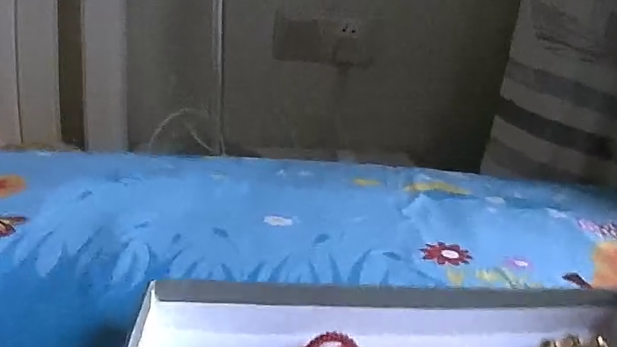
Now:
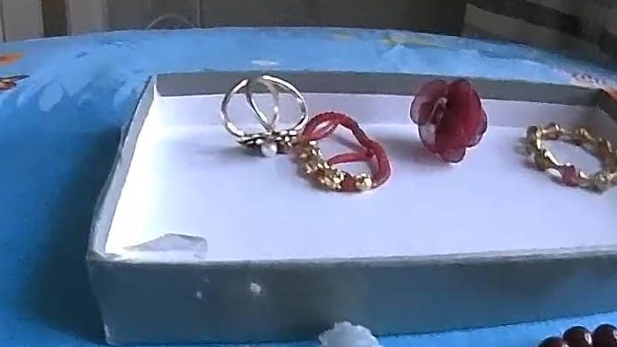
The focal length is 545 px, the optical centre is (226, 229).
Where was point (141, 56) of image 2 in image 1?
[147, 203]
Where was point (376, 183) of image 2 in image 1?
out of view
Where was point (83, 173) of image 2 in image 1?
out of view
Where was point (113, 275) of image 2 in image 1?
out of view
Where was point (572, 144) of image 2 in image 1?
out of view
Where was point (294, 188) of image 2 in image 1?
out of view
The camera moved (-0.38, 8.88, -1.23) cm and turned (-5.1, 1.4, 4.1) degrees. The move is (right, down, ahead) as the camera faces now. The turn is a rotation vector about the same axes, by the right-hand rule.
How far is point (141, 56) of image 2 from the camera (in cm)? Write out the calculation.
Match in image 1: (147, 203)
Lens distortion: too large to triangulate
Depth ≈ 43.0 cm
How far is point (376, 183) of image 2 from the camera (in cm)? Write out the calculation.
Match in image 1: out of view, so can't triangulate
Depth ≈ 24.1 cm
